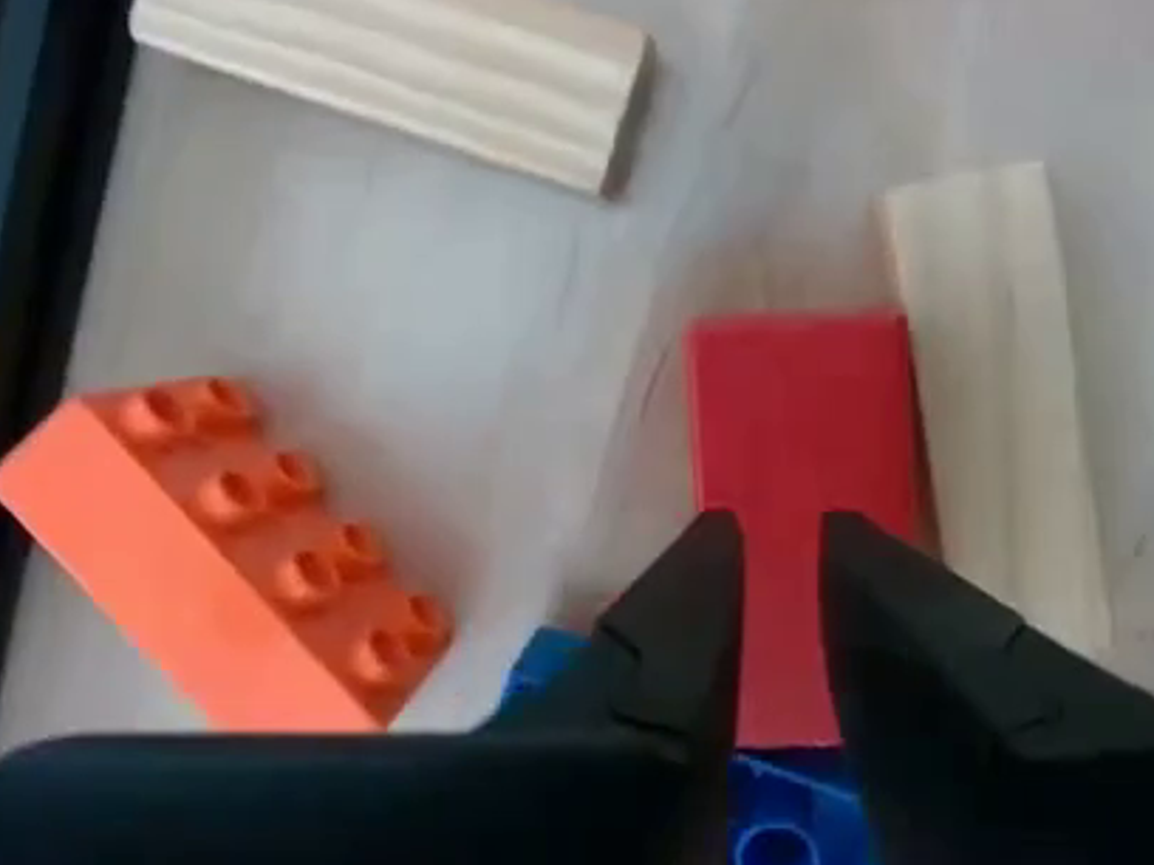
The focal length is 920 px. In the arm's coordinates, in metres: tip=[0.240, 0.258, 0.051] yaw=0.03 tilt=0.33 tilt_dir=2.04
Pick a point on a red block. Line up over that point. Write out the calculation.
Red block: pixel (807, 490)
Where the gripper would land: (779, 537)
Offset right in the image: about 0.003 m
Offset up in the image: about 0.006 m
Image right, in the arm's axes = (cos(yaw), sin(yaw)) = (cos(0.03), sin(0.03)) = (1.000, 0.030)
Image up, in the arm's axes = (-sin(yaw), cos(yaw)) = (-0.030, 1.000)
Move = offset right * image right + offset up * image up = 0.003 * (1.000, 0.030) + 0.006 * (-0.030, 1.000) = (0.003, 0.006) m
New position = tip + move = (0.240, 0.258) + (0.003, 0.006) = (0.243, 0.264) m
Length of the move = sqrt(0.003^2 + 0.006^2) = 0.007 m
Already lined up (within 0.02 m)? 0.007 < 0.02, so yes
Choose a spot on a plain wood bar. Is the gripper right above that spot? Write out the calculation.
Plain wood bar: pixel (997, 388)
Where the gripper would land: (779, 537)
Offset right in the image: about 0.031 m
Offset up in the image: about 0.019 m
Image right, in the arm's axes = (cos(yaw), sin(yaw)) = (cos(0.03), sin(0.03)) = (1.000, 0.030)
Image up, in the arm's axes = (-sin(yaw), cos(yaw)) = (-0.030, 1.000)
Move = offset right * image right + offset up * image up = 0.031 * (1.000, 0.030) + 0.019 * (-0.030, 1.000) = (0.030, 0.020) m
New position = tip + move = (0.240, 0.258) + (0.030, 0.020) = (0.270, 0.278) m
Length of the move = sqrt(0.030^2 + 0.020^2) = 0.036 m
Lined up (within 0.02 m)? 0.036 >= 0.02, so no
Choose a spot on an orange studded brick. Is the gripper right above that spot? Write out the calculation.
Orange studded brick: pixel (224, 549)
Where the gripper would land: (779, 537)
Offset right in the image: about -0.080 m
Offset up in the image: about -0.004 m
Image right, in the arm's axes = (cos(yaw), sin(yaw)) = (cos(0.03), sin(0.03)) = (1.000, 0.030)
Image up, in the arm's axes = (-sin(yaw), cos(yaw)) = (-0.030, 1.000)
Move = offset right * image right + offset up * image up = -0.080 * (1.000, 0.030) + (-0.004) * (-0.030, 1.000) = (-0.080, -0.006) m
New position = tip + move = (0.240, 0.258) + (-0.080, -0.006) = (0.160, 0.252) m
Length of the move = sqrt((-0.080)^2 + (-0.006)^2) = 0.080 m
Lined up (within 0.02 m)? 0.080 >= 0.02, so no
